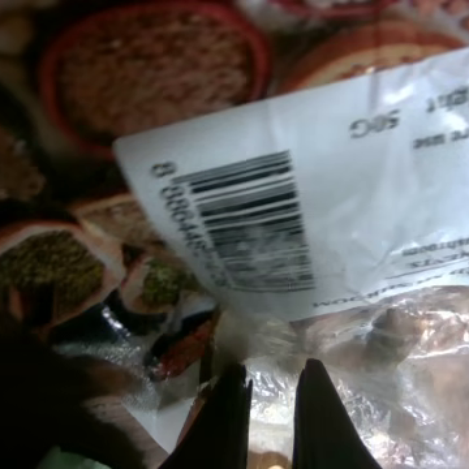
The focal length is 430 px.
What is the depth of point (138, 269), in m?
0.066
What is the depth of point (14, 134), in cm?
5.0
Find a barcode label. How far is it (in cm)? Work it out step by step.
Location: (241, 194)
Endpoints: (207, 238), (302, 219)
Size in the image = sqrt((302 - 207)^2 + (238 - 219)^2) = 97 px
True size: about 1.4 cm
Depth = focal length * true size / size in the image = 430 * 1.4 / 97 = 6.2 cm
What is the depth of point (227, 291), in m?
0.075
